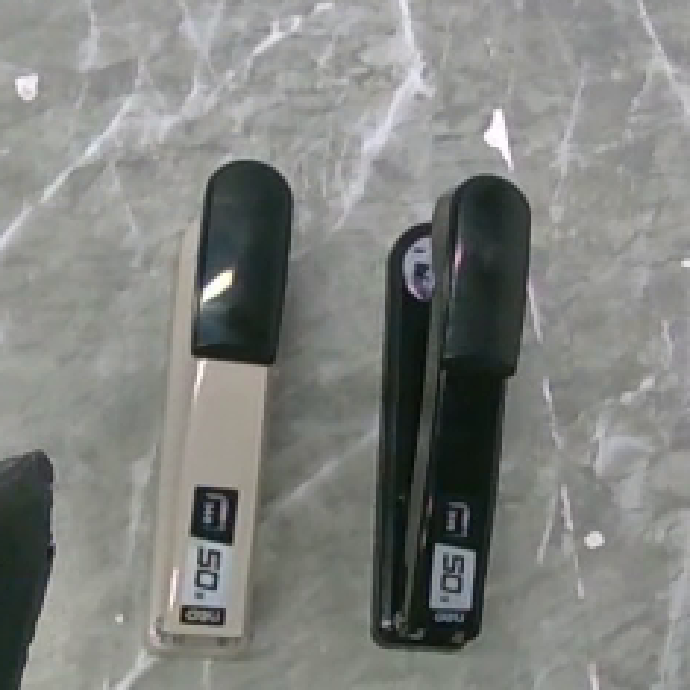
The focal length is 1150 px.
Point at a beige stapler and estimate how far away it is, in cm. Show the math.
Pixel: (230, 409)
Edges: (191, 644), (244, 163)
Apparent span = √((244 - 191)² + (644 - 163)²) = 484 px
Physical span ≈ 14.5 cm
Depth = focal length · physical span / apparent span = 1150 · 14.5 / 484 = 34.5 cm
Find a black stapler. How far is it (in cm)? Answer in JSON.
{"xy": [456, 409], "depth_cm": 35.8}
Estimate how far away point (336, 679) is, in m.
0.37
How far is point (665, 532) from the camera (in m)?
0.42
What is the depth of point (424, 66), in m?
0.46
